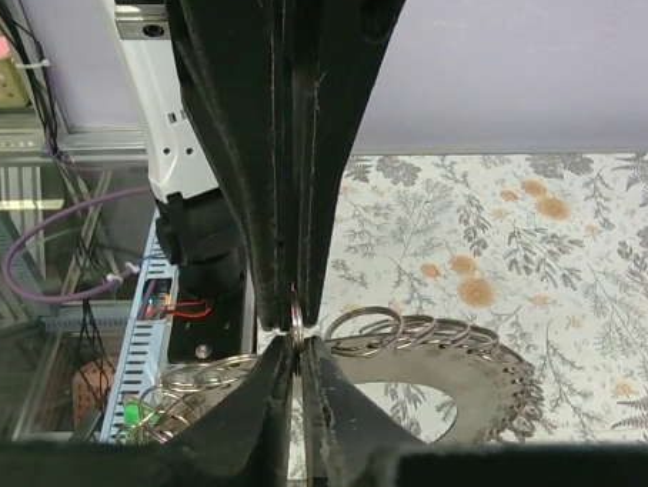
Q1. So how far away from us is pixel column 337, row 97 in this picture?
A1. Roughly 12 cm.

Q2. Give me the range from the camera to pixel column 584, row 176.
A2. It's roughly 74 cm from the lens.

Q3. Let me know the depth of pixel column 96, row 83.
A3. 75 cm or so.

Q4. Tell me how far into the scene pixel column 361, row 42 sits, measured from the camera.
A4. 11 cm, roughly.

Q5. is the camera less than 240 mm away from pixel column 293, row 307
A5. yep

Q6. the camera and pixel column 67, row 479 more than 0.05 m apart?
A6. nope

